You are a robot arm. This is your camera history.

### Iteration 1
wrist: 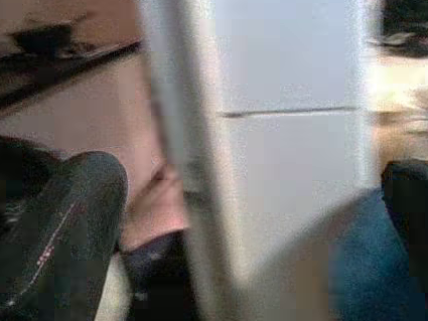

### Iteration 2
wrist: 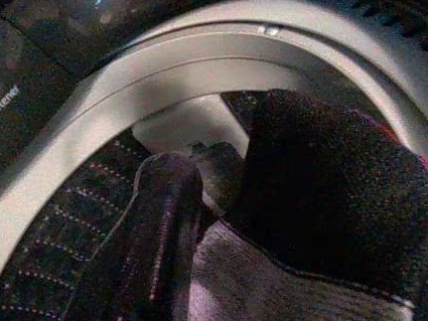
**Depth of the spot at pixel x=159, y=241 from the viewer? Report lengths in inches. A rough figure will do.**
3 in

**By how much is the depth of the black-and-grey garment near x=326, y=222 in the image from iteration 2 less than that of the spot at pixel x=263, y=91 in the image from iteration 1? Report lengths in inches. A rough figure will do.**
11 in

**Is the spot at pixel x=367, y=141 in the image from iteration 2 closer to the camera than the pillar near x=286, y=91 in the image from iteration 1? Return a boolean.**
True

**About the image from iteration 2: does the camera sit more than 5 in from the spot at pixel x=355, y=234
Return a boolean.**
False

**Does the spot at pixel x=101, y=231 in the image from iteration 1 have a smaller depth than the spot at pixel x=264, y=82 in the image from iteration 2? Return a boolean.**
True

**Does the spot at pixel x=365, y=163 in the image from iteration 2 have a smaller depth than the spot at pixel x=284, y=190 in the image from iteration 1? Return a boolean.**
True

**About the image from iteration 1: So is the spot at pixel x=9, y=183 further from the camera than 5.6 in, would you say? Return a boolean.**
True

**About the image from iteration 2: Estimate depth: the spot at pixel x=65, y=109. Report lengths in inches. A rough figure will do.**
15 in

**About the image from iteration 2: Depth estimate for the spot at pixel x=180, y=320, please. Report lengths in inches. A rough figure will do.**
3 in

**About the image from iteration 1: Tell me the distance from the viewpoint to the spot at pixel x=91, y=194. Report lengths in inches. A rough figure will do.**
3 in

